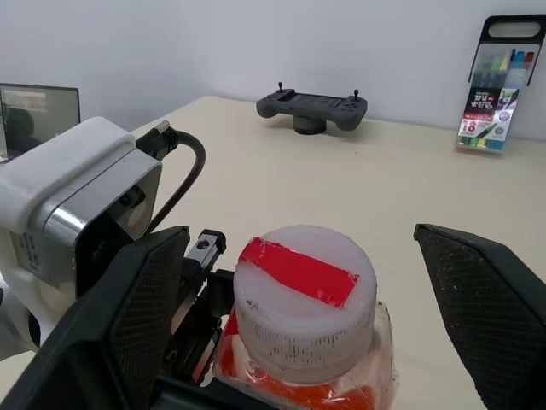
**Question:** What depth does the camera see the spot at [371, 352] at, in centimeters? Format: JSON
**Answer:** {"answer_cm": 10.1}

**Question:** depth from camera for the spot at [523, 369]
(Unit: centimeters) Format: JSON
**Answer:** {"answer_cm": 6.0}

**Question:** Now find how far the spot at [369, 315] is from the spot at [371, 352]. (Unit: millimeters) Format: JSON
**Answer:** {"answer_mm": 19}

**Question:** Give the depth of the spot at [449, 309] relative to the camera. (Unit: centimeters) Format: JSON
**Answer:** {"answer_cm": 8.4}

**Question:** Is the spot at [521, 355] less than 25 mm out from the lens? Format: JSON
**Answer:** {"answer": false}

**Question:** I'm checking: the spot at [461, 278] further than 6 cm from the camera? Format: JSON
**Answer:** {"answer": true}

